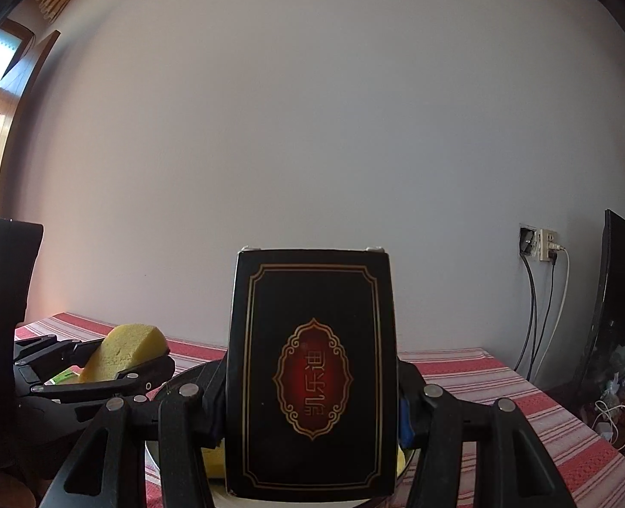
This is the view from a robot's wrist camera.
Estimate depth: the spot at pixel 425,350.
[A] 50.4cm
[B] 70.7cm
A
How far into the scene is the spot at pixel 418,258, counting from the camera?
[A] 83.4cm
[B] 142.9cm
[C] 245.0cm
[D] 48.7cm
D
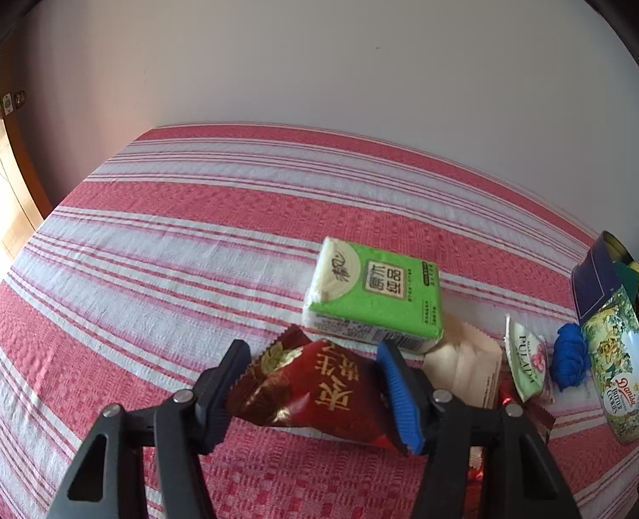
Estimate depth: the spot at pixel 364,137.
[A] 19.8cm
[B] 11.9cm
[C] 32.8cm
C
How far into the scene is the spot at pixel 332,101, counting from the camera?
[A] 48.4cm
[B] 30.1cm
B
